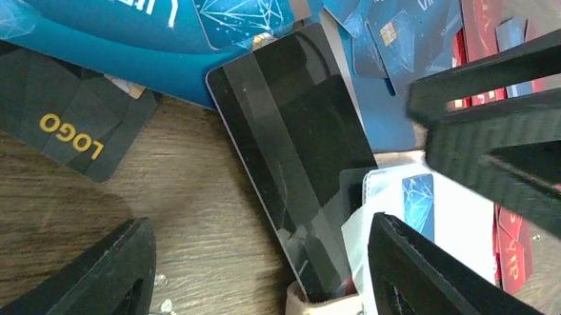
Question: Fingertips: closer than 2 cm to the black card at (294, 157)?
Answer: No

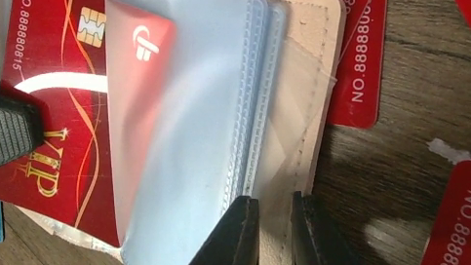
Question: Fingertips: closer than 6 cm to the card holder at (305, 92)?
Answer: Yes

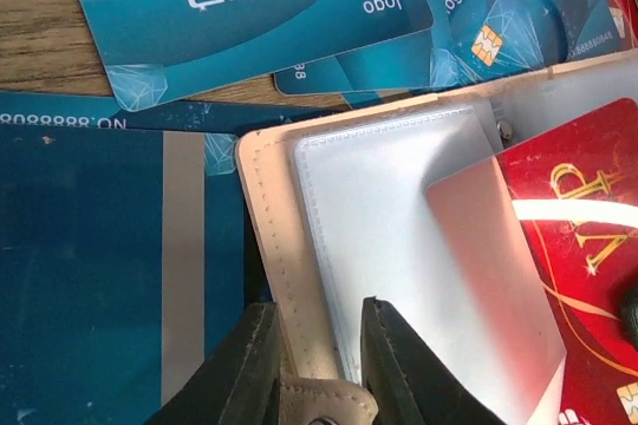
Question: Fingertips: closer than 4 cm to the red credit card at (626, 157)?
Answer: No

